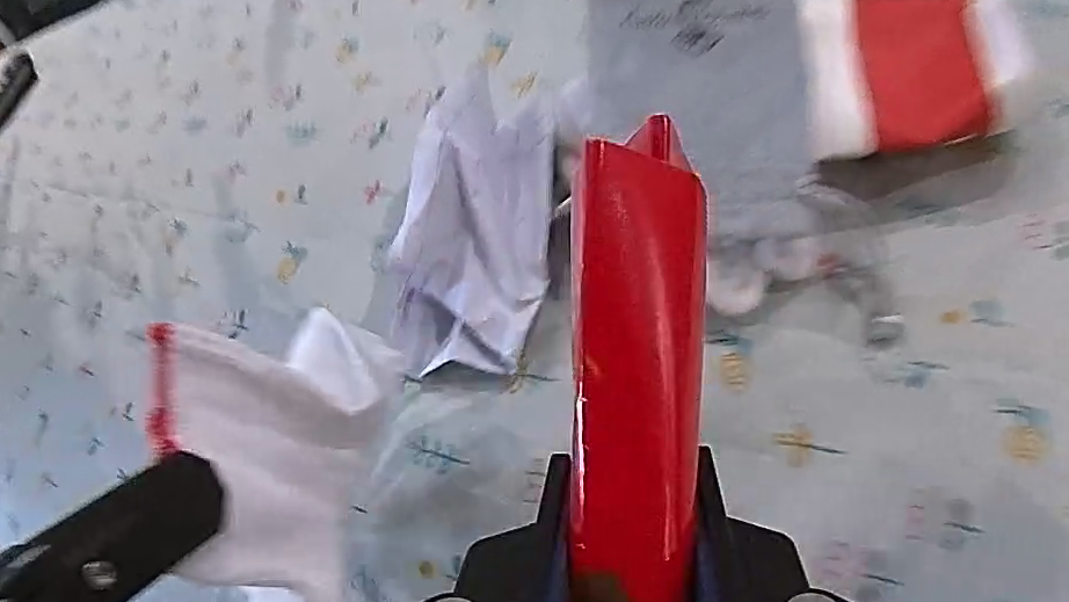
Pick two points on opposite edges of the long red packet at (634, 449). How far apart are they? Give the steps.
Physical span ≈ 1.7 cm
Edge pixels: (572, 449), (699, 451)
Span in the image = sqrt((699 - 572)^2 + (451 - 449)^2) = 127 px
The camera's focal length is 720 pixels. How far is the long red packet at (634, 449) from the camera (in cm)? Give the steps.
Distance from the camera = focal length * physical span / span in the image = 720 * 1.7 / 127 = 9.6 cm
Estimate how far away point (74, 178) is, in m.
0.383
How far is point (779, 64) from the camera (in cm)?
22.4
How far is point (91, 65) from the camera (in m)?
0.454
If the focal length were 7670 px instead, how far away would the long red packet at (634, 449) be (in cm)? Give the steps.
Distance from the camera = focal length * physical span / span in the image = 7670 * 1.7 / 127 = 102.7 cm
